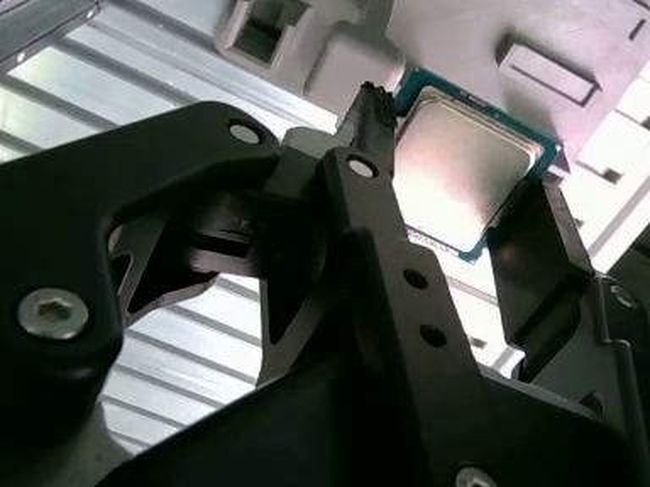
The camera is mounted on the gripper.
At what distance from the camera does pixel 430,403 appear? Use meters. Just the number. 0.074
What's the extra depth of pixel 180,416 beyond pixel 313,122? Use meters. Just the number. 0.167
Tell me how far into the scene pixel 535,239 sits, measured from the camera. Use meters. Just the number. 0.145
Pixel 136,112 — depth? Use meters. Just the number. 0.419
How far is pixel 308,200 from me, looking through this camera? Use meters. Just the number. 0.113
